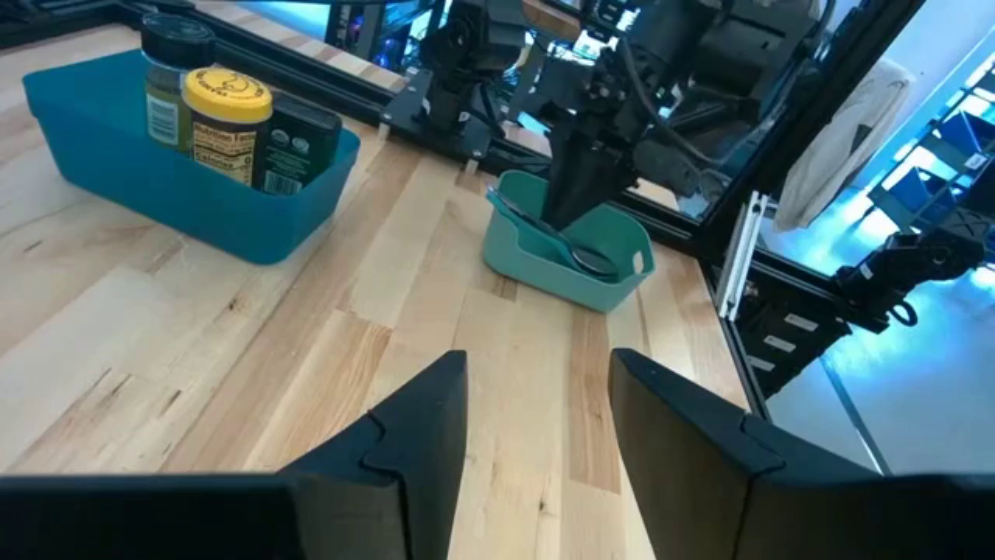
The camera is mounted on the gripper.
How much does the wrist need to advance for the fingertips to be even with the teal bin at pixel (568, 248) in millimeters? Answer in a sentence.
Along where the gripper points, the separation between its tips and the teal bin at pixel (568, 248) is 358 mm.

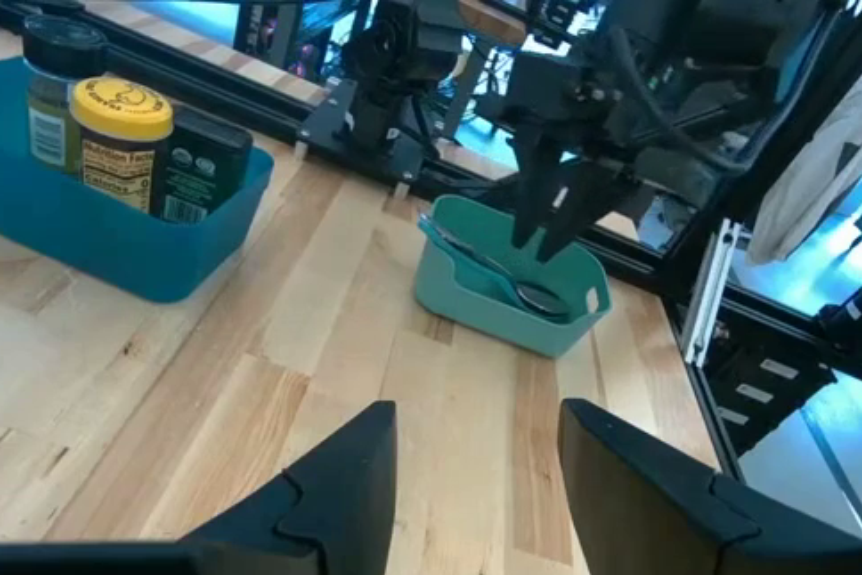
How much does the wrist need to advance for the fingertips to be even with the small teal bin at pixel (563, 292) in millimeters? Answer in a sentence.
Along where the gripper points, the separation between its tips and the small teal bin at pixel (563, 292) is 404 mm.

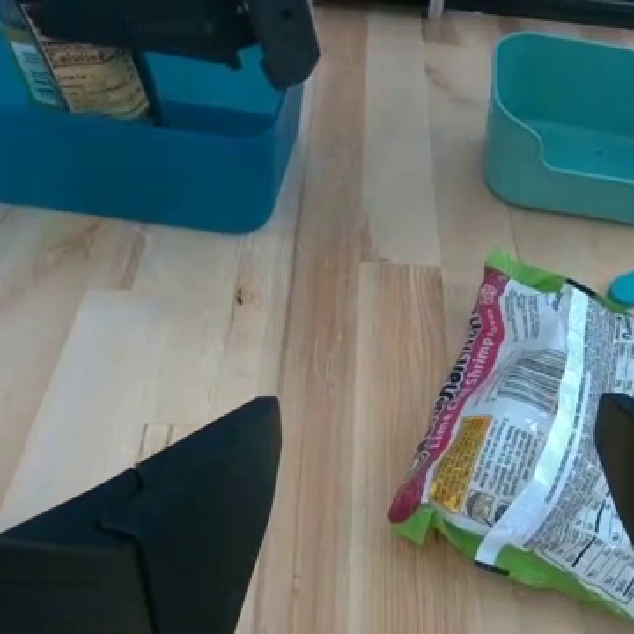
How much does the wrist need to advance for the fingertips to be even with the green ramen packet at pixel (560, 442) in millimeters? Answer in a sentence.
Along where the gripper points, the separation between its tips and the green ramen packet at pixel (560, 442) is 81 mm.

